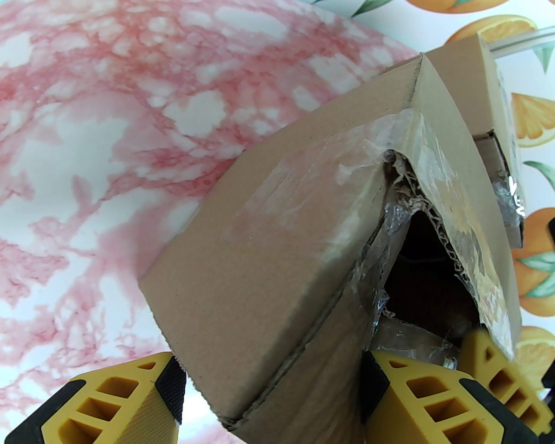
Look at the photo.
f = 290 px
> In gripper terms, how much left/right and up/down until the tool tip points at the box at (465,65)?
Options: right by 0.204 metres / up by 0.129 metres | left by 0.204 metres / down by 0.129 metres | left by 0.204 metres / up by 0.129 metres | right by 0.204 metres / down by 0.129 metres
right by 0.204 metres / up by 0.129 metres
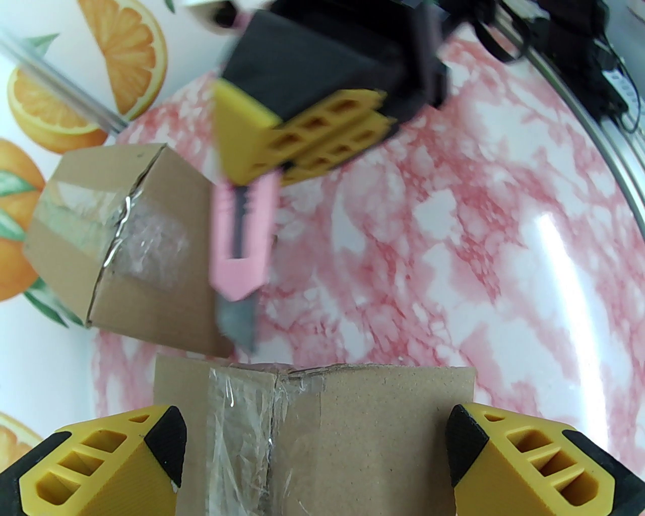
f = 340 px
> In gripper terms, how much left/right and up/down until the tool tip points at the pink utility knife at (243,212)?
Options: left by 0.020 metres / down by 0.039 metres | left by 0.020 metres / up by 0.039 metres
left by 0.020 metres / up by 0.039 metres
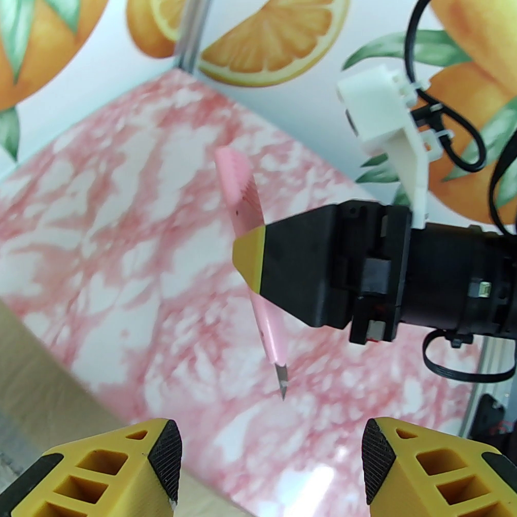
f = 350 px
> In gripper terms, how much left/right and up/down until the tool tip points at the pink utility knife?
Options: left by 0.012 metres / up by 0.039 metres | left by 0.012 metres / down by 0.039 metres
left by 0.012 metres / up by 0.039 metres
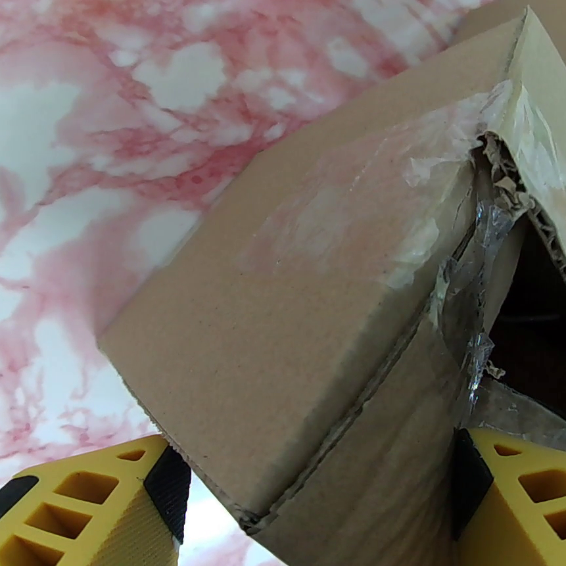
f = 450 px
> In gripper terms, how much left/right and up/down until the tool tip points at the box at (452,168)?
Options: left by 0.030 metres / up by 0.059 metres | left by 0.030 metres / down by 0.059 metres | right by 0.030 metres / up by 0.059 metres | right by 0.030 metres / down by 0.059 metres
right by 0.030 metres / up by 0.059 metres
